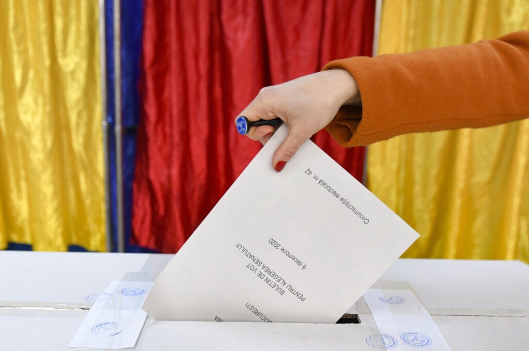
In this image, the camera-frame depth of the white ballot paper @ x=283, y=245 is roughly 80cm.
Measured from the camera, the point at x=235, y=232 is 79cm away.
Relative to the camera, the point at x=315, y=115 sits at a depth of 82cm.
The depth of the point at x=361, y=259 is 80cm.
